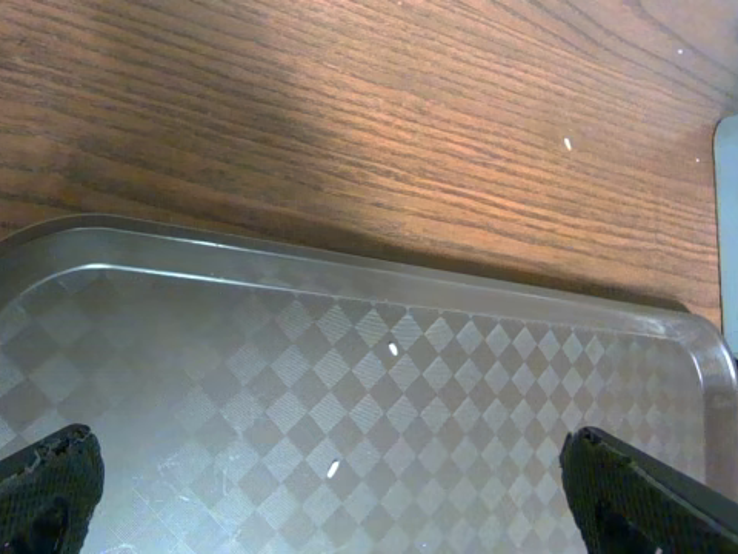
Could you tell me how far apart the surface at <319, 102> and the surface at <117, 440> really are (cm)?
approx. 15.4 centimeters

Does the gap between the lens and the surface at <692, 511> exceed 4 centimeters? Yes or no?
yes

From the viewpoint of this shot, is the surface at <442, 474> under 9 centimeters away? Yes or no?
no

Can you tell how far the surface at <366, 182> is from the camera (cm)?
approx. 22.2 centimeters

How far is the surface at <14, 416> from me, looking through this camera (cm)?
approx. 14.8 centimeters

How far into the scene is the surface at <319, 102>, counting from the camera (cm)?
approx. 21.4 centimeters

